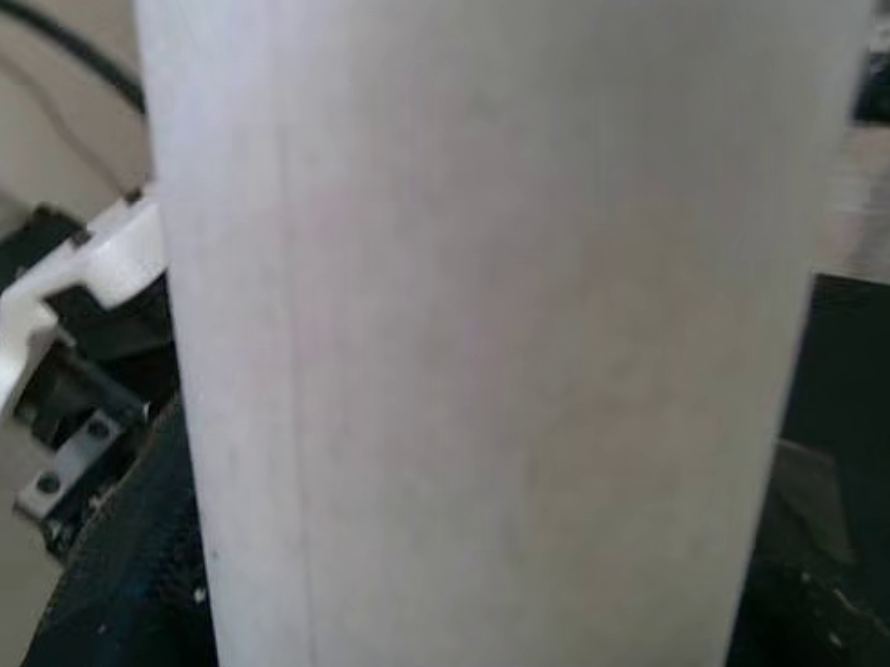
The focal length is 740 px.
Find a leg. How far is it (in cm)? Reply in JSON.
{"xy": [493, 290], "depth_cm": 4.7}
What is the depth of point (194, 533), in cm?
6.5
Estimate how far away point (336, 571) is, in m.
0.05
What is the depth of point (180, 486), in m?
0.07
